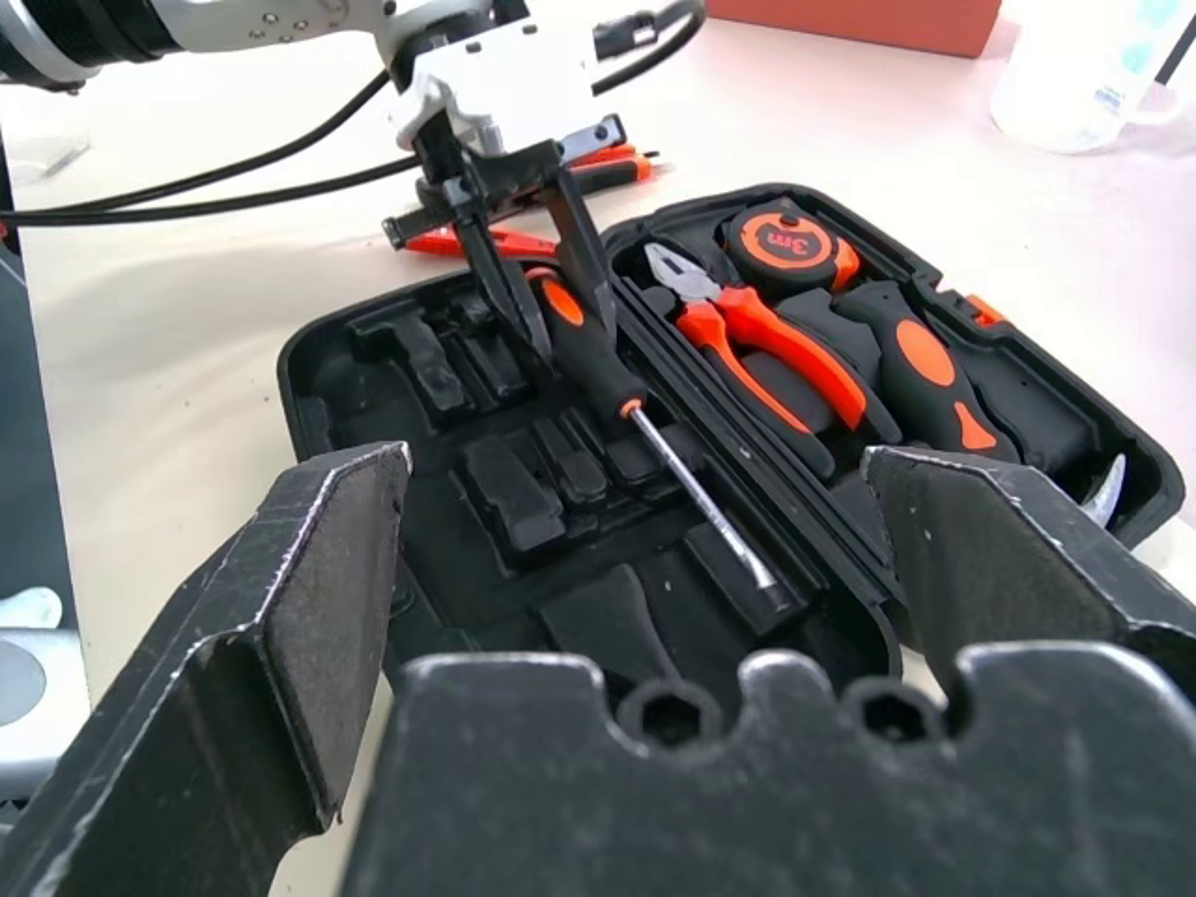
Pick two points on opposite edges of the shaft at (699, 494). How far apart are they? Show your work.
Real size ≈ 9.0 cm
Edge pixels: (634, 407), (779, 600)
Size in pixels = √((779 - 634)² + (600 - 407)²) = 241 px
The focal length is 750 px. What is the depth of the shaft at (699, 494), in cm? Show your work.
Distance = focal length · real size / size in pixels = 750 · 9.0 / 241 = 28.0 cm
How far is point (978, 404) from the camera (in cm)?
30.1
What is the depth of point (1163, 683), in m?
0.05
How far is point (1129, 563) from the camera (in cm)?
6.3
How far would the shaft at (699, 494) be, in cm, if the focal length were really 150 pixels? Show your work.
Distance = focal length · real size / size in pixels = 150 · 9.0 / 241 = 5.6 cm
